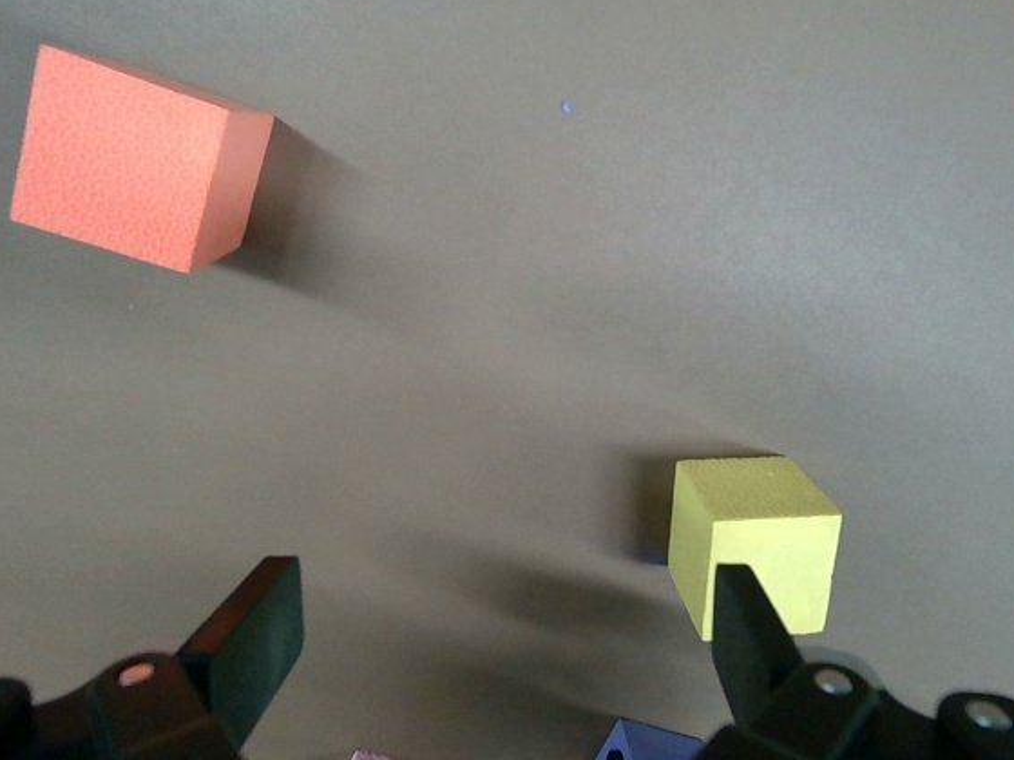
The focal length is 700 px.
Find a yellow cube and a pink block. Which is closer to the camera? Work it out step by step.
Yellow cube: at (757, 514), depth ≈ 30.4 cm
Pink block: at (138, 161), depth ≈ 23.5 cm
Comparison: 23.5 < 30.4
Closer to the camera: pink block
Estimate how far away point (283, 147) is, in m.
0.296
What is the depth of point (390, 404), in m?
0.331
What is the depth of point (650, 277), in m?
0.328
